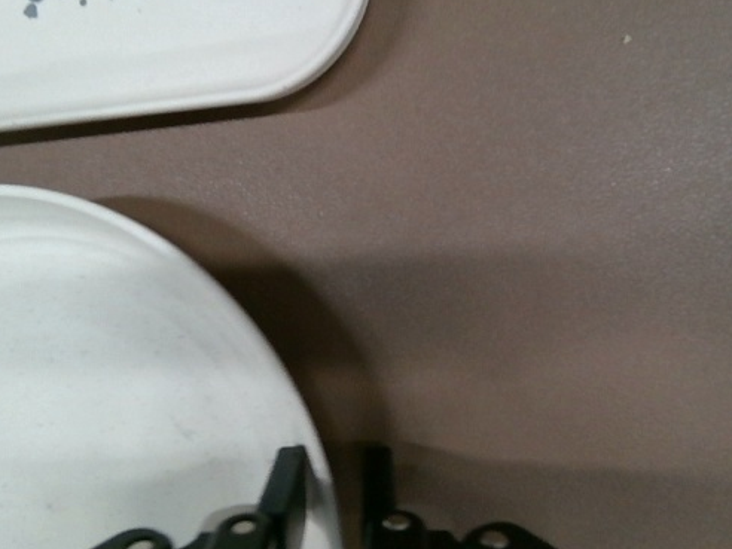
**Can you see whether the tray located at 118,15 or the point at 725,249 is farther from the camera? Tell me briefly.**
My answer is the tray located at 118,15.

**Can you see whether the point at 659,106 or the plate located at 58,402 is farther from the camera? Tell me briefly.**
My answer is the plate located at 58,402.

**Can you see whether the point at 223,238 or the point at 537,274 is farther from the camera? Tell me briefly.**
My answer is the point at 223,238.

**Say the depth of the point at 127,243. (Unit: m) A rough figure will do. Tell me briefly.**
The depth is 0.16m.

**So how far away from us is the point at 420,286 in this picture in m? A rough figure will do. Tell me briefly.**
It's 0.15m away.

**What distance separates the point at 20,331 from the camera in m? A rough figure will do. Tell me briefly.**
The depth is 0.17m.

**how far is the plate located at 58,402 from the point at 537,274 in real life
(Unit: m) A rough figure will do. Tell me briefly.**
It comes to 0.14m.

